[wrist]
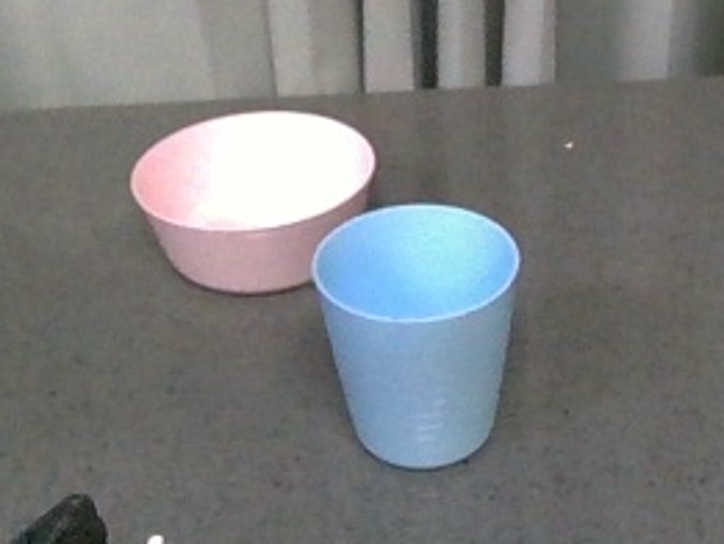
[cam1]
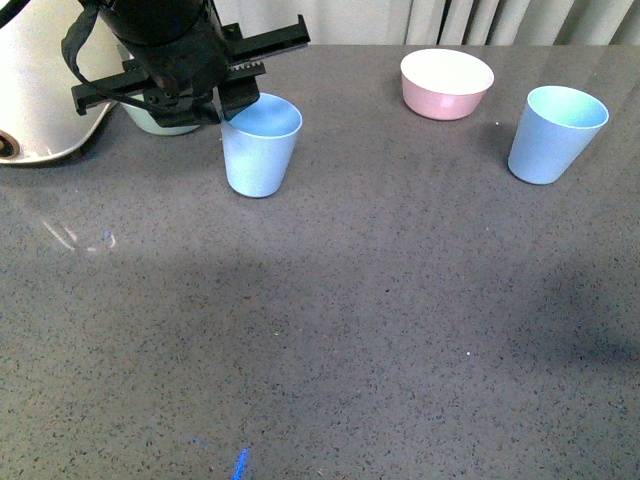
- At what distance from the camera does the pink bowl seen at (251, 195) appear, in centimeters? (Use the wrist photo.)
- 59.6cm
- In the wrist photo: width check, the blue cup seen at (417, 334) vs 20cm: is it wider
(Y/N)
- N
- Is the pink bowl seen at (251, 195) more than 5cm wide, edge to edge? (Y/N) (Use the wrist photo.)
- Y
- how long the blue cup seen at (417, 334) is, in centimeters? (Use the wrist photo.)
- 10.4cm
